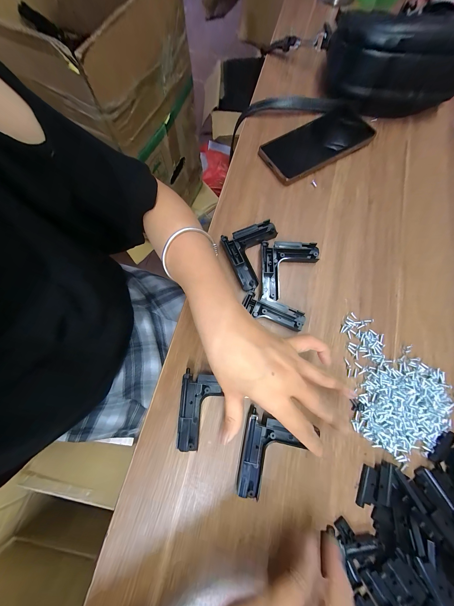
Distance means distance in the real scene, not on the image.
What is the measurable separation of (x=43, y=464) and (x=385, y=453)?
0.74m

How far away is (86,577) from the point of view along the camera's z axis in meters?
0.46

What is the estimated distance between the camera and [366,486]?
0.646ft

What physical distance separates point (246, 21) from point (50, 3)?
43.18 inches

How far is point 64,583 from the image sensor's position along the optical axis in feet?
1.43

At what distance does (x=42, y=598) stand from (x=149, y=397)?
485 mm

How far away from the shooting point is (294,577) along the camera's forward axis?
14.4 centimetres

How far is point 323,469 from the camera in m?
0.20

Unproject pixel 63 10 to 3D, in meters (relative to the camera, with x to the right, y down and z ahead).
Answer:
(-0.357, -0.640, 0.435)

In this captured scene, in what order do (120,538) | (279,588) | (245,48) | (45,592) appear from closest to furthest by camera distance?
(279,588), (120,538), (45,592), (245,48)

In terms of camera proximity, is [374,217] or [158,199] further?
[374,217]

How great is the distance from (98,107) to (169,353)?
38.2 centimetres

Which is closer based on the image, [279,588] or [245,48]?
[279,588]

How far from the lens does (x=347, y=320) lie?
0.24m

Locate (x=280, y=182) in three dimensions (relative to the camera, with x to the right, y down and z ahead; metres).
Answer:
(0.076, -0.171, 0.283)

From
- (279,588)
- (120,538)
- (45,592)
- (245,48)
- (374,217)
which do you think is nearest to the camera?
(279,588)

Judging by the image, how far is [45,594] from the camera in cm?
41.1

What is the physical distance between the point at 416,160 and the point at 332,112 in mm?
143

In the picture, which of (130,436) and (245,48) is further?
(245,48)

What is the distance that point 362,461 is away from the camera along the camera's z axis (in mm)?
204

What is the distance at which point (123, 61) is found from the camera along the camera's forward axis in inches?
11.98

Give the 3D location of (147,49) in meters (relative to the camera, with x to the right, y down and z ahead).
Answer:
(-0.131, -0.420, 0.329)

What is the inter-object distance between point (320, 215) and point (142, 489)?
38.2cm
